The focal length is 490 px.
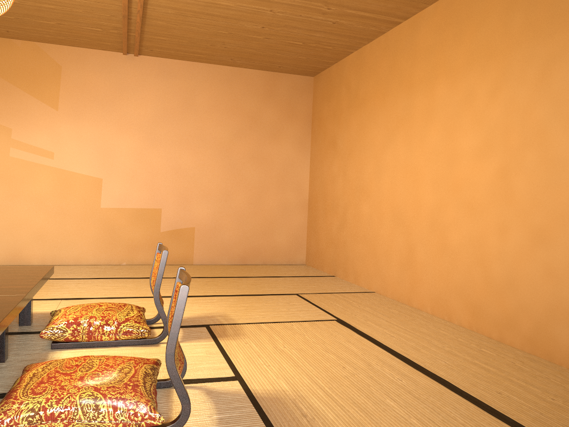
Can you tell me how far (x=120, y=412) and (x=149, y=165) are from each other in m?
4.57

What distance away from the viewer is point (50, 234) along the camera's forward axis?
222 inches

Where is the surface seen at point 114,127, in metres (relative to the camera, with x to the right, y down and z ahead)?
(-2.00, -1.13, 5.80)

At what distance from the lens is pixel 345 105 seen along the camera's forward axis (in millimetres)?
5560

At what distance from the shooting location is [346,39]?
16.3 ft

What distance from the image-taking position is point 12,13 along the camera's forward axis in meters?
4.63

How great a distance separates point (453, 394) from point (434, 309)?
1672 mm

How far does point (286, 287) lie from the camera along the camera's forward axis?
4877 millimetres

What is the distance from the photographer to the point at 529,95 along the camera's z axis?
3025mm

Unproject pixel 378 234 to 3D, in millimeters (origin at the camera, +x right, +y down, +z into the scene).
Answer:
(907, 106, 4772)

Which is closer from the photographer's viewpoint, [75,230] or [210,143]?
[75,230]

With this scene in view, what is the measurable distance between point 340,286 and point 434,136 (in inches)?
73.4

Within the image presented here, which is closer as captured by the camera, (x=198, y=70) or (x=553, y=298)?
(x=553, y=298)

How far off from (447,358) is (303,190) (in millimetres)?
4013

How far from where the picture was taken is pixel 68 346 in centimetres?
269

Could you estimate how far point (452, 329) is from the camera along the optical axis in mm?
3459

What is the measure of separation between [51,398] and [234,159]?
4788mm

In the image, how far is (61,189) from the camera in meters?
5.66

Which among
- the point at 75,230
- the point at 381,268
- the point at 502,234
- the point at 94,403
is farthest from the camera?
the point at 75,230

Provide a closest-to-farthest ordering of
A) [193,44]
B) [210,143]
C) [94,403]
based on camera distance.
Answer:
1. [94,403]
2. [193,44]
3. [210,143]

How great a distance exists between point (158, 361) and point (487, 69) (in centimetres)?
283

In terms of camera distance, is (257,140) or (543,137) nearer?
(543,137)

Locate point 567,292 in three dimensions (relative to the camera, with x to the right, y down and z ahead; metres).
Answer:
(1.57, 0.38, 2.73)
